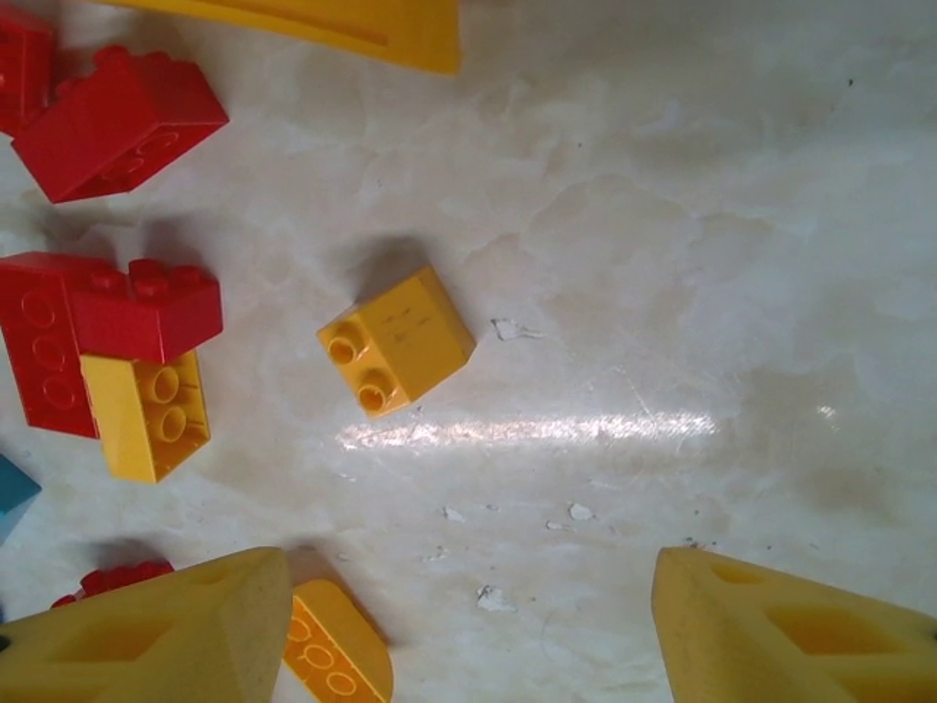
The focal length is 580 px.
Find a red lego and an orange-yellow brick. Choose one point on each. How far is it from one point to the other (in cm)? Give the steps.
Red lego: at (125, 120), depth ≈ 15.2 cm
Orange-yellow brick: at (404, 340), depth ≈ 16.9 cm
Offset across the image ≈ 9.3 cm
Depth offset = 16.9 − 15.2 = 1.7 cm
Straight-line distance = √(offset across the image² + depth offset²) = √(9.3² + 1.7²) = 9.5 cm
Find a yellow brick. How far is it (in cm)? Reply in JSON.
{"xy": [148, 406], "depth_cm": 19.4}
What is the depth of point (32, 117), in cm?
16.7
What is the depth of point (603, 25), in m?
0.15
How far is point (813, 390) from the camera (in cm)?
17.2
